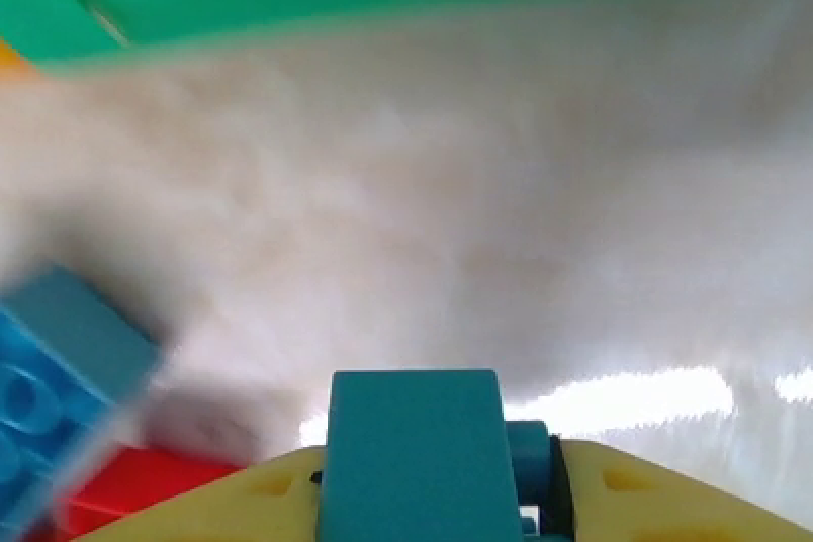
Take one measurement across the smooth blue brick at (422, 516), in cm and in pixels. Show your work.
True span ≈ 1.9 cm
Edge pixels: (318, 516), (518, 516)
Apparent span = 518 - 318 = 200 px
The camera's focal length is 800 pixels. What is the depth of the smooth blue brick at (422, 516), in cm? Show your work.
Distance = focal length · true span / apparent span = 800 · 1.9 / 200 = 7.6 cm
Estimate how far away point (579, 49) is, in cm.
13.6
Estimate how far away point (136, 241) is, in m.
0.161
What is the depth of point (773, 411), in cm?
14.5
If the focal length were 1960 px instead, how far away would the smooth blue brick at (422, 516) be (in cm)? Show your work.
Distance = focal length · true span / apparent span = 1960 · 1.9 / 200 = 18.6 cm
